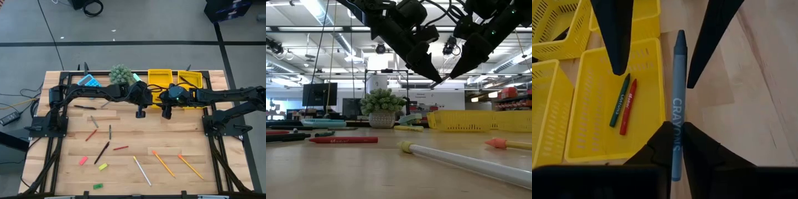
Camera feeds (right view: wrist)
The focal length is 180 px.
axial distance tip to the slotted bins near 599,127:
0.127 m
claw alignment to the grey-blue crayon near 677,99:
0.002 m left, 0.021 m up
